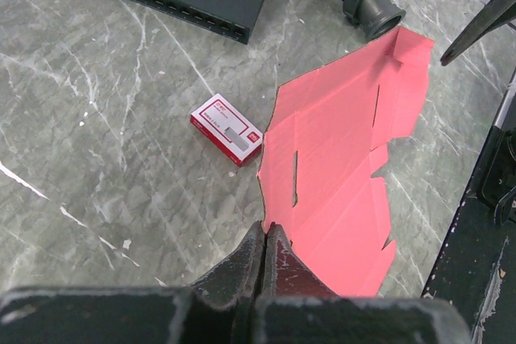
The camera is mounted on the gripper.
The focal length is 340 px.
### How long is it, the box at (229,130)? Answer in m. Tell me briefly.
The maximum extent of the box at (229,130) is roughly 0.072 metres.

